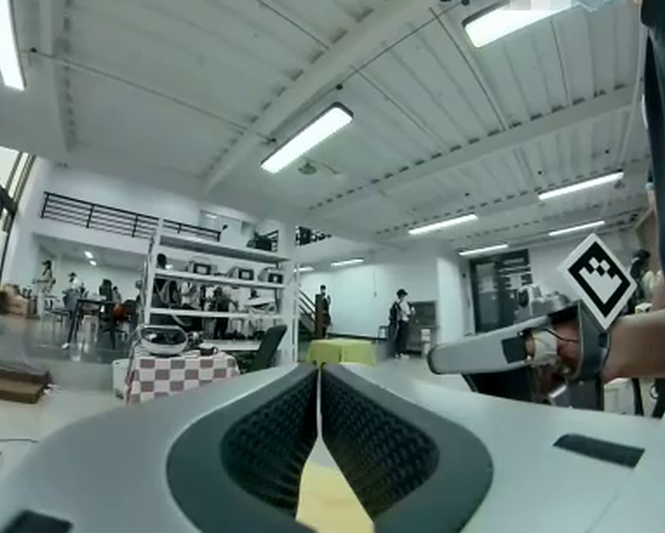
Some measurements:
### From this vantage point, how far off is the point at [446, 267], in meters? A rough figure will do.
4.94

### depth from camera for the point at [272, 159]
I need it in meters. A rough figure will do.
2.48

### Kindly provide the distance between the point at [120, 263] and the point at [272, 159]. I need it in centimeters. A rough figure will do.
535

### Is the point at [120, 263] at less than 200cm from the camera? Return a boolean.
false

